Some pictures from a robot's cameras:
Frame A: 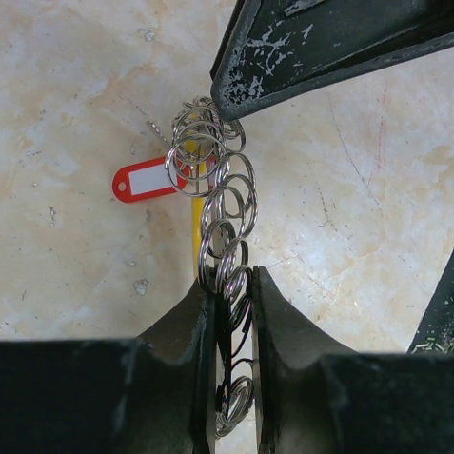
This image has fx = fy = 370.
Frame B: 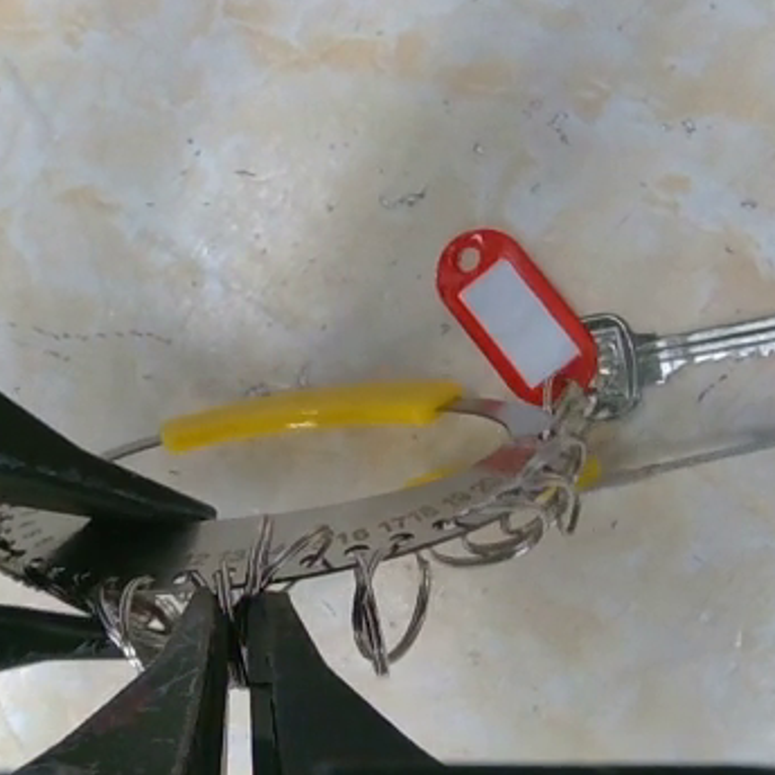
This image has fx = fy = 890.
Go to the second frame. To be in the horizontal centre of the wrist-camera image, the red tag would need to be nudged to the left.
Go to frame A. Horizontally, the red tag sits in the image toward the left.
